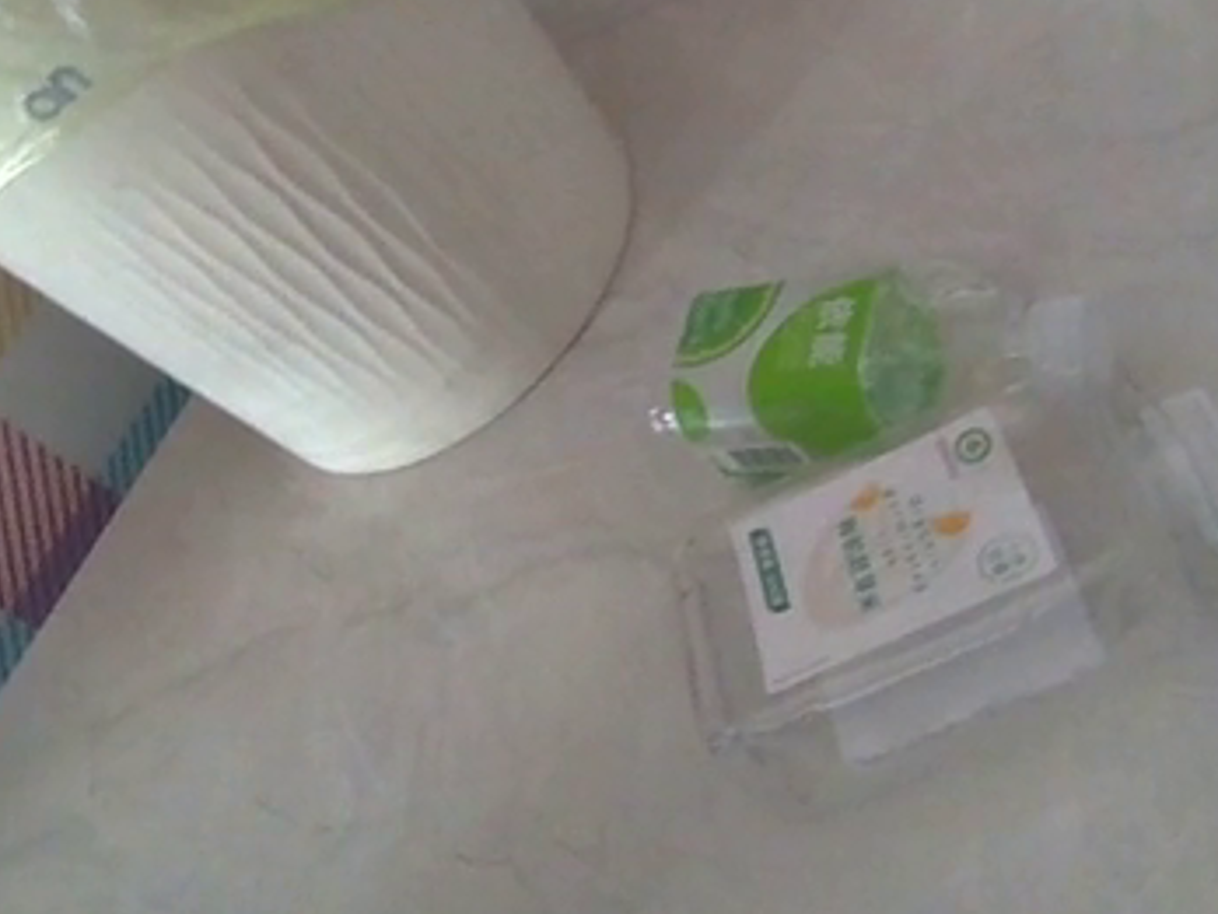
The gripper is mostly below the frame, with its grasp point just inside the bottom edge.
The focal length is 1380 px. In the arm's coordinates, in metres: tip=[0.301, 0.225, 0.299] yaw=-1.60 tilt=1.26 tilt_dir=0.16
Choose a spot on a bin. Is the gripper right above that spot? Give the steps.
Bin: pixel (334, 232)
Going straight down, the gripper lands: below the picture
Gap right in the picture ~ -0.227 m
Gap up in the picture ~ 0.350 m
Picture right, in the arm's axes = (cos(yaw), sin(yaw)) = (cos(-1.60), sin(-1.60)) = (-0.029, -1.000)
Picture up, in the arm's axes = (-sin(yaw), cos(yaw)) = (1.000, -0.029)
Move = gap right * picture right + gap up * picture up = -0.227 * (-0.029, -1.000) + 0.350 * (1.000, -0.029) = (0.357, 0.217) m
Goal = tip + move = (0.301, 0.225) + (0.357, 0.217) = (0.658, 0.442) m
Distance to move = sqrt(0.357**2 + 0.217**2) = 0.418 m
Lined up (within 0.02 m)? 0.418 >= 0.02, so no
